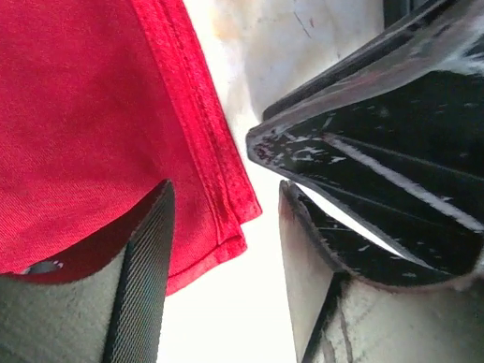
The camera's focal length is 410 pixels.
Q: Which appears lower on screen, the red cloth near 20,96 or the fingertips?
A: In the photo, the fingertips appear lower than the red cloth near 20,96.
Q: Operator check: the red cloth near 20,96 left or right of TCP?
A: Left.
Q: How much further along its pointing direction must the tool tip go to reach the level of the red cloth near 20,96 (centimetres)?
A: I'd say 0.8 cm.
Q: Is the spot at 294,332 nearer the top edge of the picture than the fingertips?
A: No.
